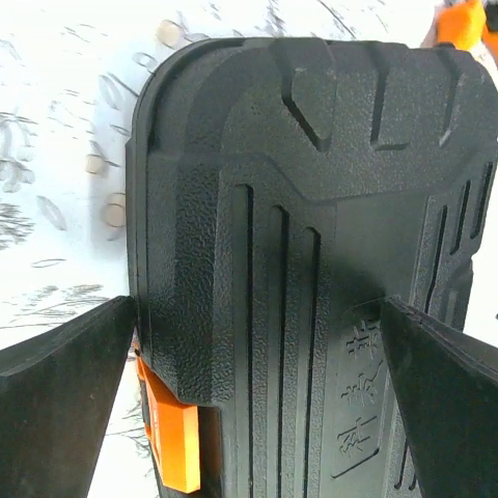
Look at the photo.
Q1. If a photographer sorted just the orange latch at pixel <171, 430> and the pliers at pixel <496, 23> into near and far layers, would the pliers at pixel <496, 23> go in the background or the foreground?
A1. the background

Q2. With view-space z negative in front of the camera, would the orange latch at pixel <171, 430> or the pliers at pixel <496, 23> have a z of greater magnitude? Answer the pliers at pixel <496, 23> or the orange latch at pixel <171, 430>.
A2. the pliers

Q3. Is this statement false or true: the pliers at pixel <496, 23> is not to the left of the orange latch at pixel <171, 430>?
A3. true

